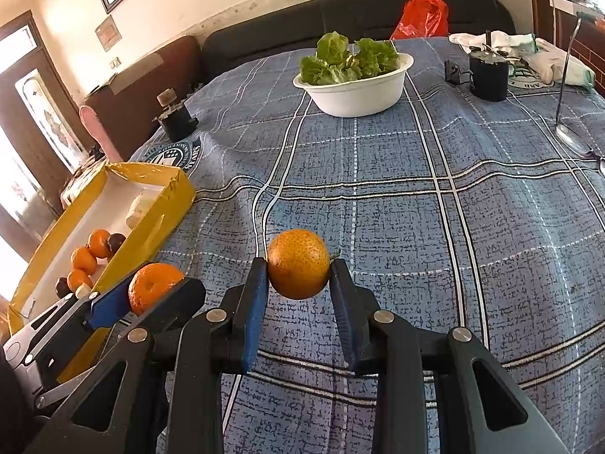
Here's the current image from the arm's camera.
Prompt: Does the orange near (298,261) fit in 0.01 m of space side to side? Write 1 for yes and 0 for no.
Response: 0

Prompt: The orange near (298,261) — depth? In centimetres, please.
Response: Somewhere near 11.2 cm.

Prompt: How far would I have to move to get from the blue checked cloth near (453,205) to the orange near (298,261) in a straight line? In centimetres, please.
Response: That's roughly 14.2 cm.

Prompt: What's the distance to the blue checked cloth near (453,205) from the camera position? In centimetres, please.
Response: Roughly 18.0 cm.

